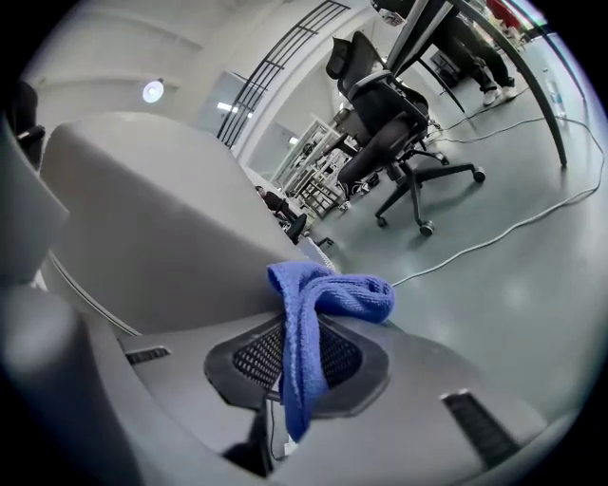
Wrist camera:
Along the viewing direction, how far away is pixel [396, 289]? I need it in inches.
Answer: 19.0
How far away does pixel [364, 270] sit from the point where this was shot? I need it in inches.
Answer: 28.1
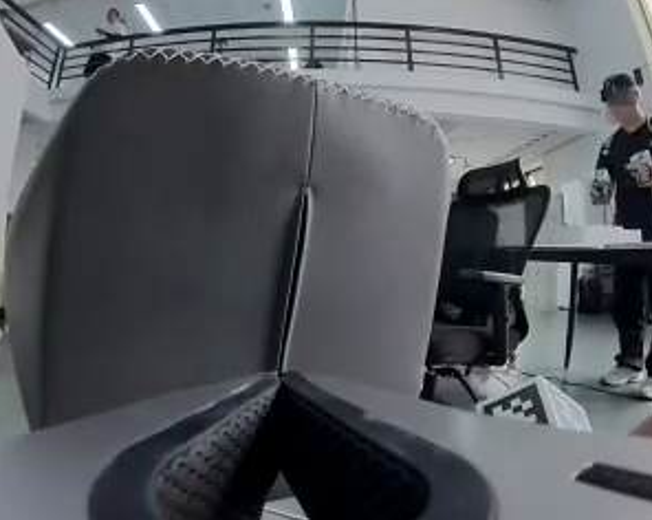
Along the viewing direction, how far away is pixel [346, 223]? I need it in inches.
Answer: 8.7
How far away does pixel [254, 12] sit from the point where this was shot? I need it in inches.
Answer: 141.2
